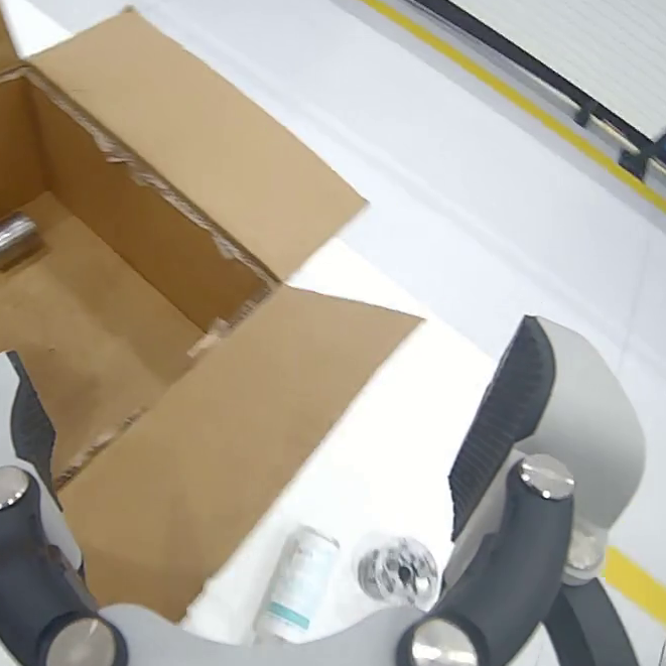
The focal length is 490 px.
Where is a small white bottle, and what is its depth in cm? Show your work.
Location: (299, 582)
Opposite edges: (270, 579), (323, 600)
Size in the image = √((323 − 270)² + (600 − 579)²) = 57 px
Real size ≈ 4.6 cm
Distance = focal length × real size ÷ size in the image = 490 × 4.6 ÷ 57 = 39.5 cm
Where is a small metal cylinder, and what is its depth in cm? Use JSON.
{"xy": [7, 241], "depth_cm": 46.7}
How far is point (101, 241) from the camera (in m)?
0.516
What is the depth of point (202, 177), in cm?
38.7
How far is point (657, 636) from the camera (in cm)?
109.2
